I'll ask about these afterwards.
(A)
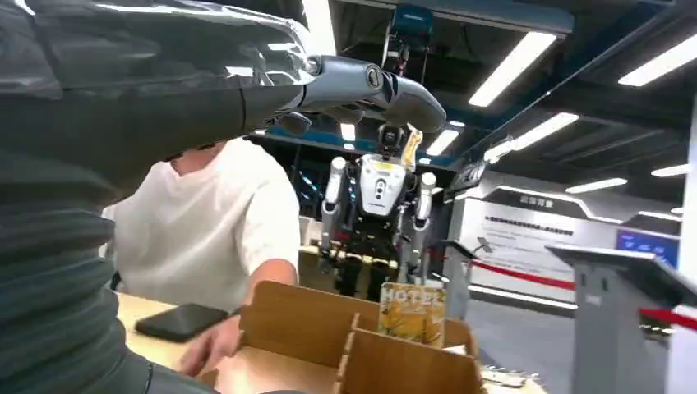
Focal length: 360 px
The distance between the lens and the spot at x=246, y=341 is 0.297 m.
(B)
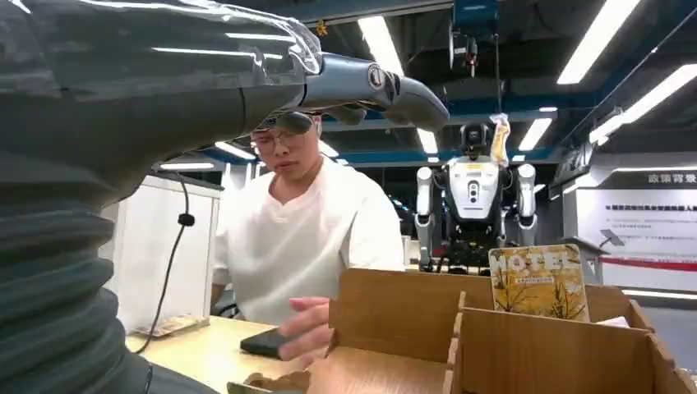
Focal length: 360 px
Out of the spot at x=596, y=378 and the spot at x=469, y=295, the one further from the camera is the spot at x=469, y=295.
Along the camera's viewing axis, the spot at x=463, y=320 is 0.204 m out.
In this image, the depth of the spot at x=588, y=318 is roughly 0.196 m.
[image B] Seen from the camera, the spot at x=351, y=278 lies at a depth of 0.259 m.
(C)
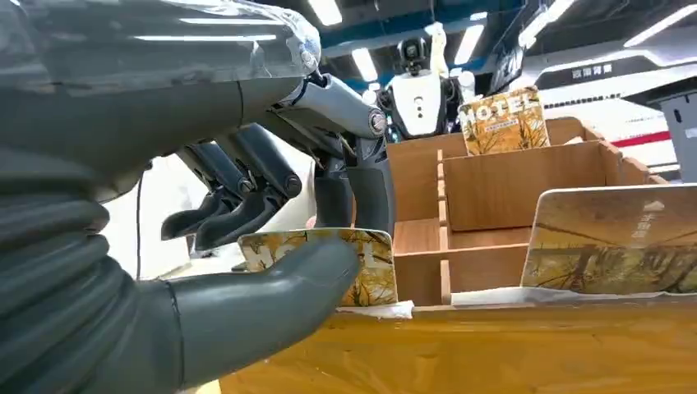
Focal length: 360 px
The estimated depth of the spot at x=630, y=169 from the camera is 0.174 m.
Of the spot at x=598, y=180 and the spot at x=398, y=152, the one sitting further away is the spot at x=398, y=152.
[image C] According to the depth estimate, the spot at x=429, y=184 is 0.261 m from the camera.
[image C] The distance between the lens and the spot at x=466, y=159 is 0.225 m.
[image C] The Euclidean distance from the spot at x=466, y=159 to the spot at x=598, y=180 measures 0.074 m.
